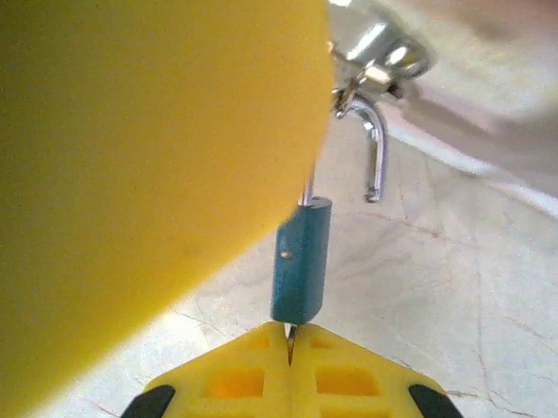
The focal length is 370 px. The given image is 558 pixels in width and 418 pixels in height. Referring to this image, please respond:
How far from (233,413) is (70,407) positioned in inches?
5.01

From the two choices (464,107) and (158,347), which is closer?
(464,107)

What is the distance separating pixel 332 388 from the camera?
73 millimetres

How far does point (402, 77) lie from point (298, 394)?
97mm

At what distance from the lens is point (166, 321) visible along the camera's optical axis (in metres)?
0.14

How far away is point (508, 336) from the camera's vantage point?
0.396 feet

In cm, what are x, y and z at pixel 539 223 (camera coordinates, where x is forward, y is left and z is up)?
(11.8, -8.4, -0.5)

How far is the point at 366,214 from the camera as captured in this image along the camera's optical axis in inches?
5.03

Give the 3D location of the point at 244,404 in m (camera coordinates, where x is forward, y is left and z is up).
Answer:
(0.060, 0.006, -0.032)

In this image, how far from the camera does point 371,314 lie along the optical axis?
0.421ft

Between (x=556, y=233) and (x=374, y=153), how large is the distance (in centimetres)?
6.3

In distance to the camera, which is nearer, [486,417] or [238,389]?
[238,389]

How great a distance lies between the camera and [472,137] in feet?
0.40

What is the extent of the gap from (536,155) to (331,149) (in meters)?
0.07

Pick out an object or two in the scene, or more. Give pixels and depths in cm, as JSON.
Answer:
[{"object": "blue padlock", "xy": [300, 262], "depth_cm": 8.2}, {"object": "thin key", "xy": [290, 336], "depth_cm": 8.5}]

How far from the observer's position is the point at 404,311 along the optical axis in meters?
0.13

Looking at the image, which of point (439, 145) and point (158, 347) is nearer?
point (439, 145)

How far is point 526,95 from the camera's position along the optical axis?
116 millimetres
